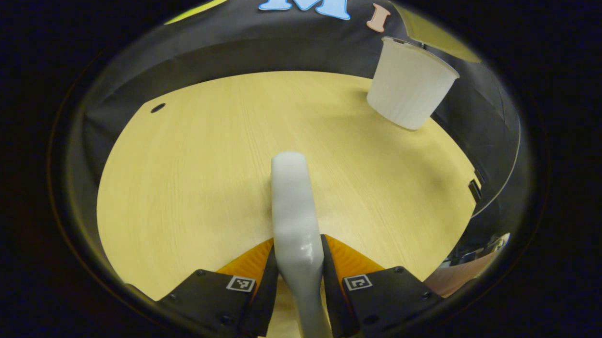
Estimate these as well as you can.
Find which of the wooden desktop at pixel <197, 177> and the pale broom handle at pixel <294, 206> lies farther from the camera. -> The wooden desktop.
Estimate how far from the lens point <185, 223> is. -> 14 centimeters.
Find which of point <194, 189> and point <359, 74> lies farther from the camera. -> Point <359, 74>.
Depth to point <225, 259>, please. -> 12 centimeters.
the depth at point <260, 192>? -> 18 centimeters.
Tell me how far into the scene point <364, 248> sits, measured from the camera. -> 14 centimeters.
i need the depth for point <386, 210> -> 18 centimeters.
